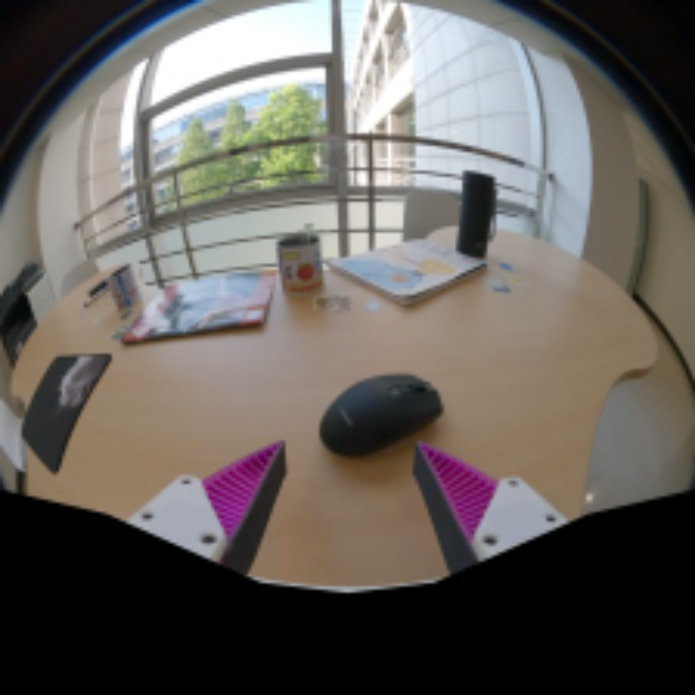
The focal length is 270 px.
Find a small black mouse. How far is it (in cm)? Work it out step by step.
Pixel: (373, 414)
Opposite edges: (364, 383), (393, 442)
Size in pixels = sqrt((393 - 364)^2 + (442 - 383)^2) = 66 px
Physical size ≈ 5.4 cm
Depth = focal length * physical size / size in pixels = 270 * 5.4 / 66 = 22.1 cm
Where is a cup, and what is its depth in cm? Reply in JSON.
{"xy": [299, 262], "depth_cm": 39.6}
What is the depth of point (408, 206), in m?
1.18
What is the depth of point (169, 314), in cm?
40.0
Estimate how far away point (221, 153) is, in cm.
123.9
